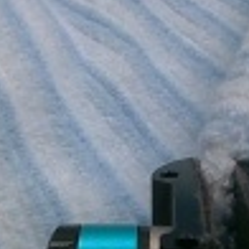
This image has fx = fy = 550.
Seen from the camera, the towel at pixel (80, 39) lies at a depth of 7.4 inches.
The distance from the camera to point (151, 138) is 6.3 inches.
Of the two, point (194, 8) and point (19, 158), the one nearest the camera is point (19, 158).
